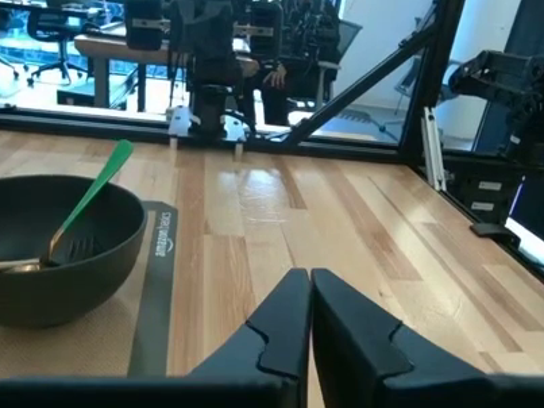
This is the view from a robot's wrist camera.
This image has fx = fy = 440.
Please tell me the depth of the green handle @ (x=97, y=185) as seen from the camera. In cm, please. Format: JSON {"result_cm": 36.3}
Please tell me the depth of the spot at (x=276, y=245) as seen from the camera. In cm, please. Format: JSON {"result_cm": 46.7}
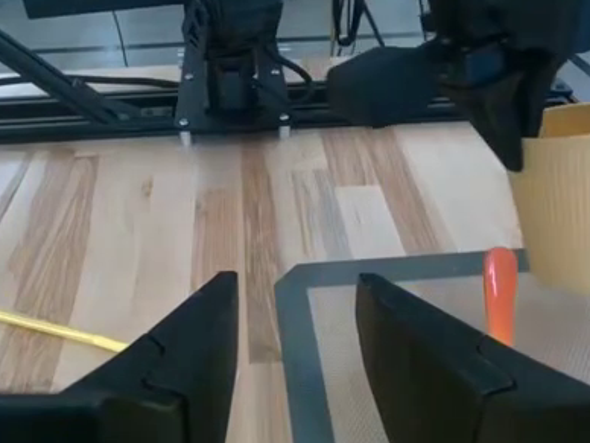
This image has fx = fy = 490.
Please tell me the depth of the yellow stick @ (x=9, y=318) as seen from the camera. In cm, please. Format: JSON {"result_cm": 34.7}
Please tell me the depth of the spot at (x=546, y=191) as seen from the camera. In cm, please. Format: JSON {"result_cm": 29.9}
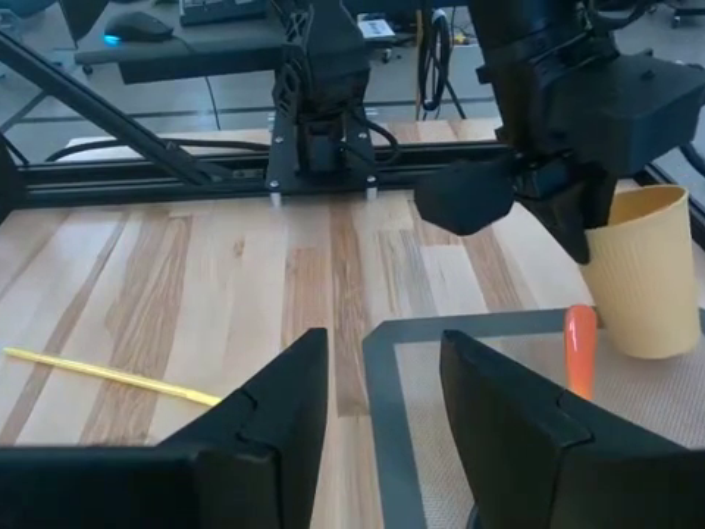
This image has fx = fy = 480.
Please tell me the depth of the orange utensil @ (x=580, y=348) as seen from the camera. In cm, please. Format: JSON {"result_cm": 24.1}
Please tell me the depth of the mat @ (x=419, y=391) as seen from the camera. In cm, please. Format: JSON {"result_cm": 34.4}
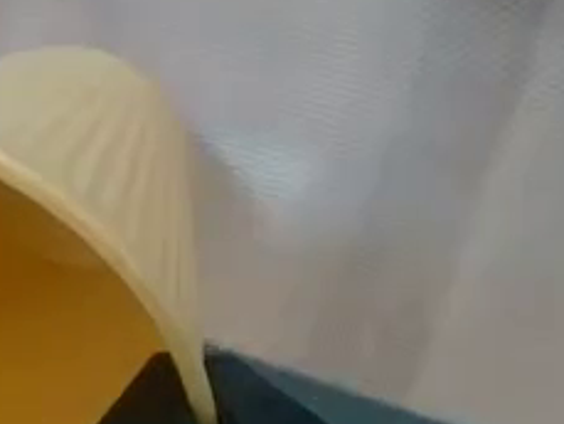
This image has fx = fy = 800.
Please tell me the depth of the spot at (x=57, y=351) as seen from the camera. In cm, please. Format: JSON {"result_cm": 16.0}
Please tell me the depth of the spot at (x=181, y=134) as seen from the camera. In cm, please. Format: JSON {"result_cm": 22.0}
